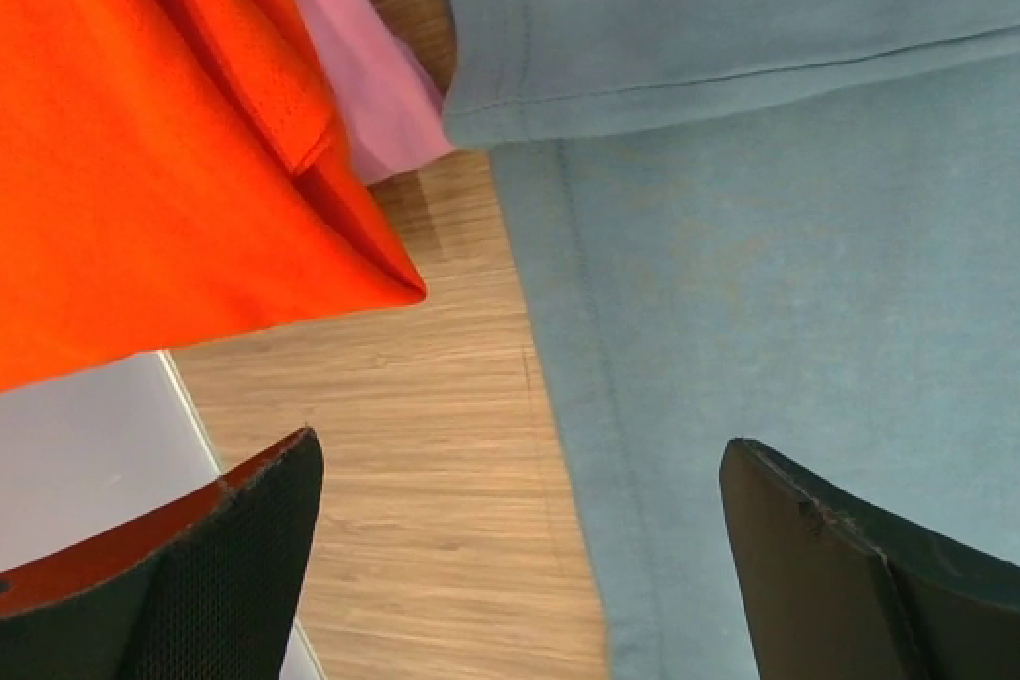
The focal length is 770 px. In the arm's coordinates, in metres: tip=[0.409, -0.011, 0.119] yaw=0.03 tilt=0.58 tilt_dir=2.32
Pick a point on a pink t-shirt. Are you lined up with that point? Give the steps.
Pink t-shirt: pixel (358, 67)
Where the gripper would land: (665, 276)
Offset right in the picture ≈ -0.083 m
Offset up in the picture ≈ 0.062 m
Picture right, in the arm's axes = (cos(yaw), sin(yaw)) = (cos(0.03), sin(0.03)) = (1.000, 0.030)
Picture up, in the arm's axes = (-sin(yaw), cos(yaw)) = (-0.030, 1.000)
Move = offset right × picture right + offset up × picture up = -0.083 × (1.000, 0.030) + 0.062 × (-0.030, 1.000) = (-0.085, 0.060) m
Goal = tip + move = (0.409, -0.011) + (-0.085, 0.060) = (0.324, 0.049) m
Length of the move = √((-0.085)² + 0.060²) = 0.104 m
Lined up (within 0.02 m)? 0.104 ≥ 0.02, so no
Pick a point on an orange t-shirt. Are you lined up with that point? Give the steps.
Orange t-shirt: pixel (75, 116)
Where the gripper would land: (665, 276)
Offset right in the picture ≈ -0.126 m
Offset up in the picture ≈ 0.054 m
Picture right, in the arm's axes = (cos(yaw), sin(yaw)) = (cos(0.03), sin(0.03)) = (1.000, 0.030)
Picture up, in the arm's axes = (-sin(yaw), cos(yaw)) = (-0.030, 1.000)
Move = offset right × picture right + offset up × picture up = -0.126 × (1.000, 0.030) + 0.054 × (-0.030, 1.000) = (-0.128, 0.050) m
Goal = tip + move = (0.409, -0.011) + (-0.128, 0.050) = (0.281, 0.039) m
Length of the move = √((-0.128)² + 0.050²) = 0.137 m
Lined up (within 0.02 m)? 0.137 ≥ 0.02, so no
